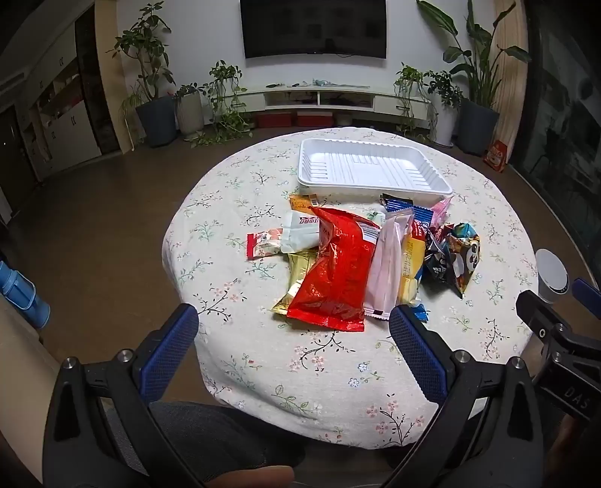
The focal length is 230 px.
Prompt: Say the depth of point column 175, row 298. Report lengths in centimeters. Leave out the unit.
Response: 84.9

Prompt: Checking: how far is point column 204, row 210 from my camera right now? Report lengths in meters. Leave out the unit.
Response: 0.352

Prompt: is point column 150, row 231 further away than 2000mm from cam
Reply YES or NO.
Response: NO

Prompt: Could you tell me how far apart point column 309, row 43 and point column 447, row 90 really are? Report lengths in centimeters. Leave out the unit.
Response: 132.0

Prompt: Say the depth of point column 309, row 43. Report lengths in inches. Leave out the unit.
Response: 59.1

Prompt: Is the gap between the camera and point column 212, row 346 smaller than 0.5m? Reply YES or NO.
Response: YES

